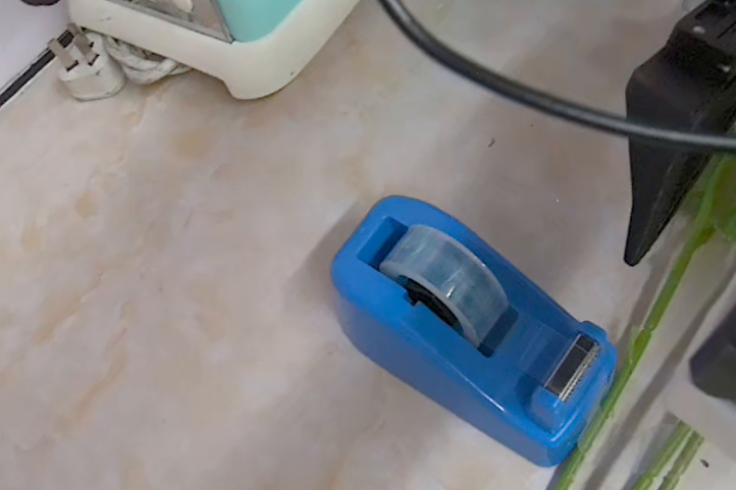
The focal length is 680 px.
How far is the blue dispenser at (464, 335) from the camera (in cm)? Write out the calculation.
Real span ~ 6.1 cm
Edge pixels: (425, 394), (513, 265)
Span in the image = sqrt((513 - 425)**2 + (394 - 265)**2) = 156 px
Distance from the camera = focal length * real span / span in the image = 680 * 6.1 / 156 = 26.6 cm
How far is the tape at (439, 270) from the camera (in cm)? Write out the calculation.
Real span ~ 4.8 cm
Edge pixels: (399, 240), (499, 319)
Span in the image = sqrt((499 - 399)**2 + (319 - 240)**2) = 127 px
Distance from the camera = focal length * real span / span in the image = 680 * 4.8 / 127 = 25.7 cm
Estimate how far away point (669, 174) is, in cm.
20.2
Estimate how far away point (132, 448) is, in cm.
33.1
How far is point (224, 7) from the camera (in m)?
0.351
